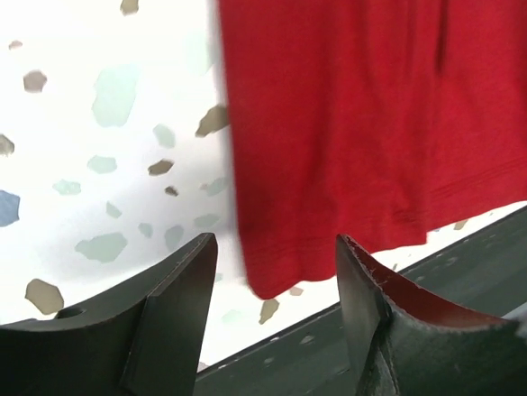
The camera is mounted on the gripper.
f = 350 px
Which direction, left or right, aligns the end effector with the red cloth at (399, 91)?
A) left B) right
Answer: B
how much further forward from the fingertips to the red cloth
A) 72 mm B) 111 mm
Answer: A
